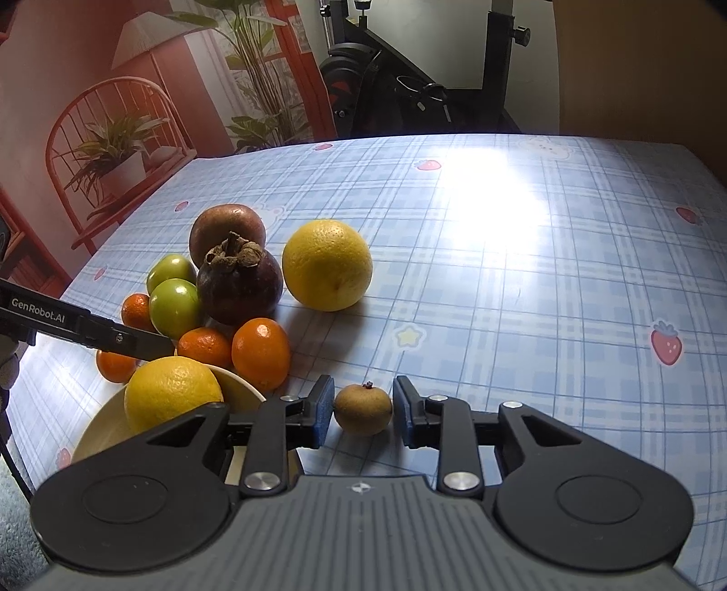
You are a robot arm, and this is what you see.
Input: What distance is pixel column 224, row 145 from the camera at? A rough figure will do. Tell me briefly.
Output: Maybe 88 cm.
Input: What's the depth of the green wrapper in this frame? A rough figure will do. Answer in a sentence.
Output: I can't find the green wrapper in this picture.
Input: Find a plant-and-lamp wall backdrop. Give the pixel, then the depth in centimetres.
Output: column 150, row 68, 62 cm
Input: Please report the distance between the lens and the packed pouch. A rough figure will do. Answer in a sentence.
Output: I don't see the packed pouch anywhere in the frame.
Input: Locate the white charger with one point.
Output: This image doesn't seem to have a white charger in it.
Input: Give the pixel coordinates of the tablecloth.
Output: column 500, row 218
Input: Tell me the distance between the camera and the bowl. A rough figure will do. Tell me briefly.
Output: About 17 cm from the camera.
